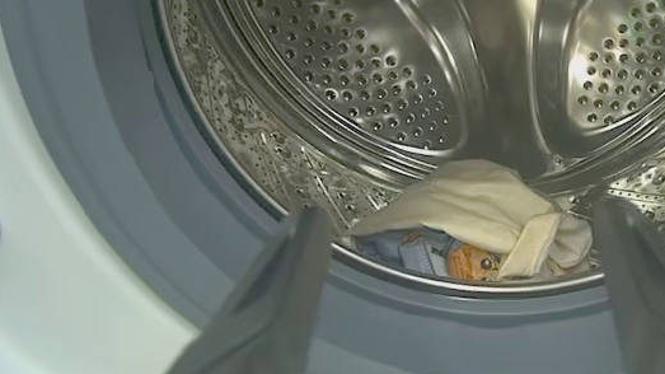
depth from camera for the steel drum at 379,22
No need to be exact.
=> Approx. 548 mm.
